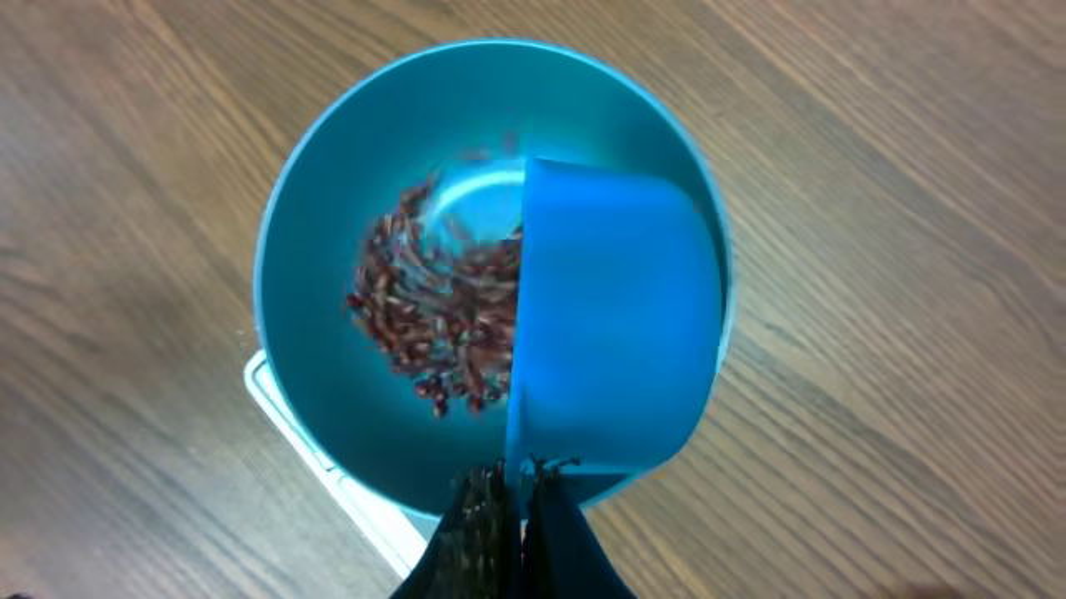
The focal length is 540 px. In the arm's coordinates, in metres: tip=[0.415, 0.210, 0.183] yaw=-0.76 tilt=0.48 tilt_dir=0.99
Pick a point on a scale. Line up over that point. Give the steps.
Scale: pixel (397, 531)
Going straight down, the gripper lands at: (564, 380)
Gap right in the picture ≈ -0.083 m
Gap up in the picture ≈ -0.076 m
Picture right, in the arm's axes = (cos(yaw), sin(yaw)) = (cos(-0.76), sin(-0.76)) = (0.725, -0.689)
Picture up, in the arm's axes = (-sin(yaw), cos(yaw)) = (0.689, 0.725)
Move = gap right * picture right + gap up * picture up = -0.083 * (0.725, -0.689) + (-0.076) * (0.689, 0.725) = (-0.113, 0.002) m
Target = tip + move = (0.415, 0.210) + (-0.113, 0.002) = (0.302, 0.212) m
Distance to move = sqrt((-0.113)^2 + 0.002^2) = 0.113 m
Already lined up (within 0.02 m)? 0.113 >= 0.02, so no
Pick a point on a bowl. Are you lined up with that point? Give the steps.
Bowl: pixel (478, 92)
Going straight down, the gripper lands at: (564, 380)
Gap right in the picture ≈ -0.031 m
Gap up in the picture ≈ 0.120 m
Picture right, in the arm's axes = (cos(yaw), sin(yaw)) = (cos(-0.76), sin(-0.76)) = (0.725, -0.689)
Picture up, in the arm's axes = (-sin(yaw), cos(yaw)) = (0.689, 0.725)
Move = gap right * picture right + gap up * picture up = -0.031 * (0.725, -0.689) + 0.120 * (0.689, 0.725) = (0.060, 0.108) m
Target = tip + move = (0.415, 0.210) + (0.060, 0.108) = (0.475, 0.318) m
Distance to move = sqrt(0.060^2 + 0.108^2) = 0.124 m
Lined up (within 0.02 m)? 0.124 >= 0.02, so no
